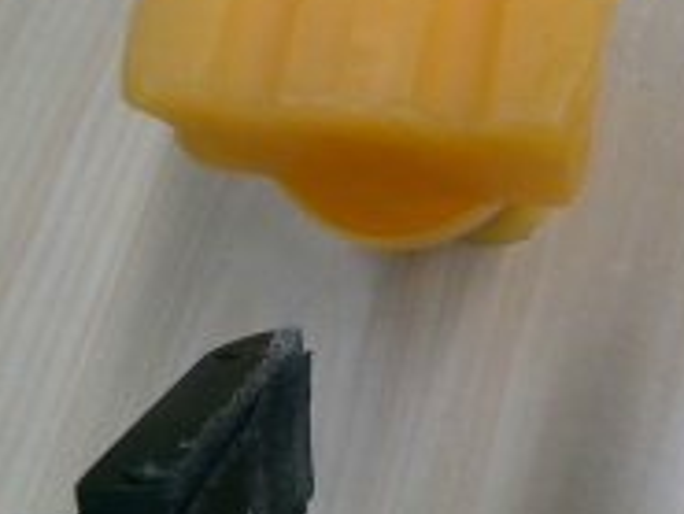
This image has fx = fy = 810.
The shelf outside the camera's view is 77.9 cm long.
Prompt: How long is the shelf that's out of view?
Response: The shelf is 77.9 cm long.

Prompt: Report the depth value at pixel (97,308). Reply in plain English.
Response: It's about 219 mm away.

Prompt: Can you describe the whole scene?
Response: A yellow-orange object with grooves and a rounded, bulging underside sits at the top of the view, partly cut off by the edge. A dark, worn-looking gripper finger reaches in from the bottom left. The surface behind them is pale with light streaks, like wood grain.

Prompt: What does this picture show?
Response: It shows a yellow-orange plastic object with a ridged top on a pale, streaked surface, with a dark gripper finger below it.

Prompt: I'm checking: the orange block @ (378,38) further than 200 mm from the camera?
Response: No

